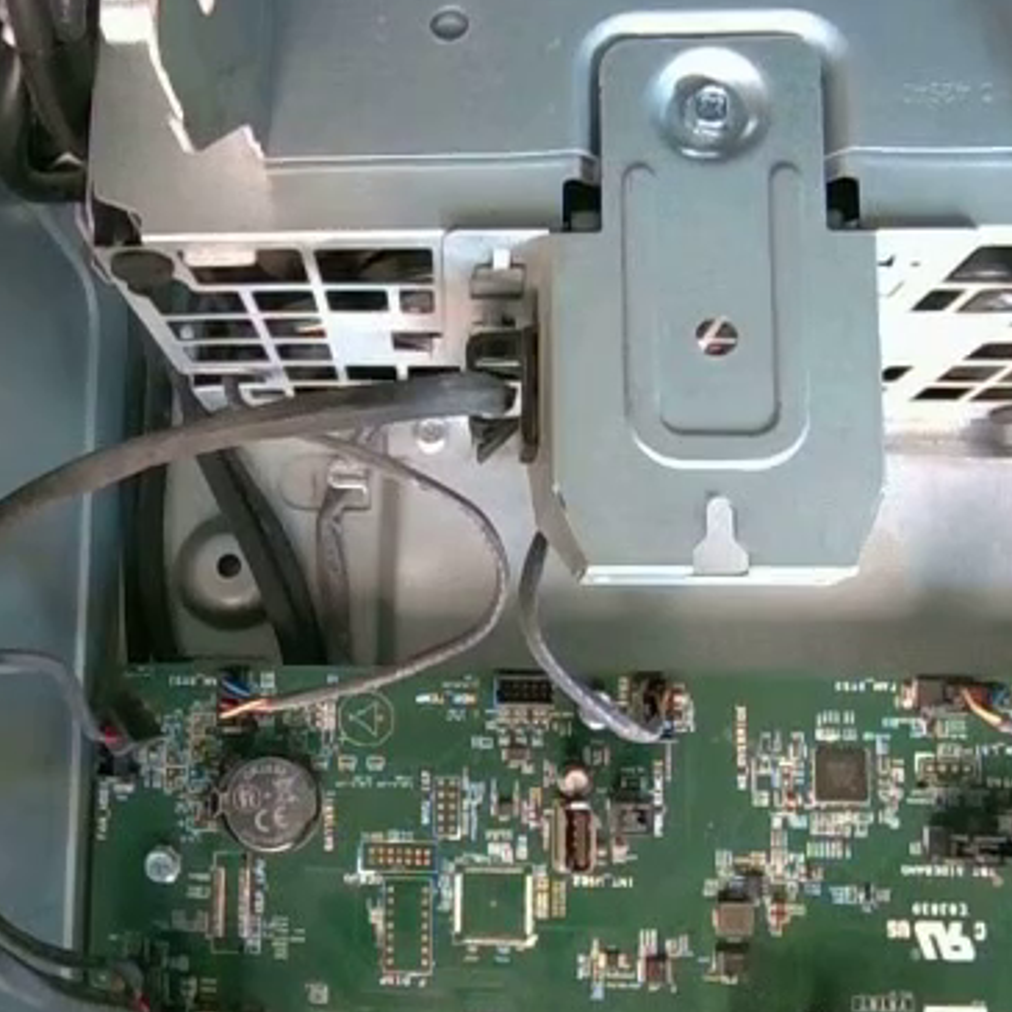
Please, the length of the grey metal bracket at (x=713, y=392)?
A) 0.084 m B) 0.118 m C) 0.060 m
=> A
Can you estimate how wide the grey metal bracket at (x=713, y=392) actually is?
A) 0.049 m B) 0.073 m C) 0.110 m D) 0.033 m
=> A
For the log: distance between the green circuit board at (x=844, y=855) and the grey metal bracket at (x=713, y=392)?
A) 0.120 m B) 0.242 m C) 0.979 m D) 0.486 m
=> A
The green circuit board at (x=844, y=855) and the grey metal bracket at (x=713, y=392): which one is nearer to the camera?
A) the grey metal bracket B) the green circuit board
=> A
